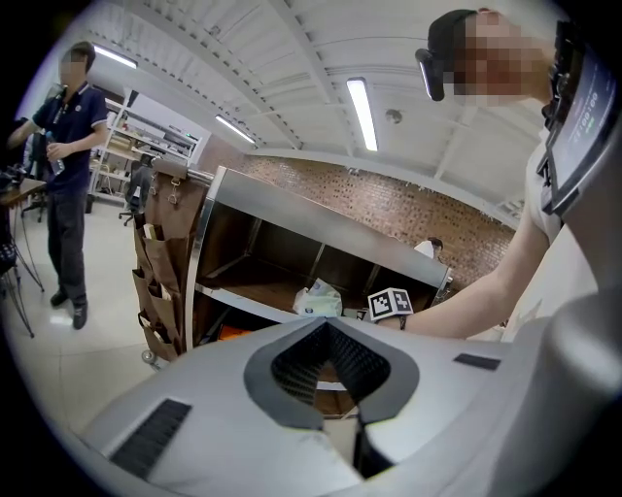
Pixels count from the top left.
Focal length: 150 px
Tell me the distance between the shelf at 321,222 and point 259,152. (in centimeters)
I'd say 407.1 centimeters.

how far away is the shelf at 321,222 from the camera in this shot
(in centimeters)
I'd estimate 33.4 centimeters.

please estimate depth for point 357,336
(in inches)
It's 3.0 inches away.

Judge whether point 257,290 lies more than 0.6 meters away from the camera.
Nope

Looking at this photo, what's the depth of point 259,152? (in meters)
Around 3.261 meters.

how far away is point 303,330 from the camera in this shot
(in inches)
3.4 inches, roughly.

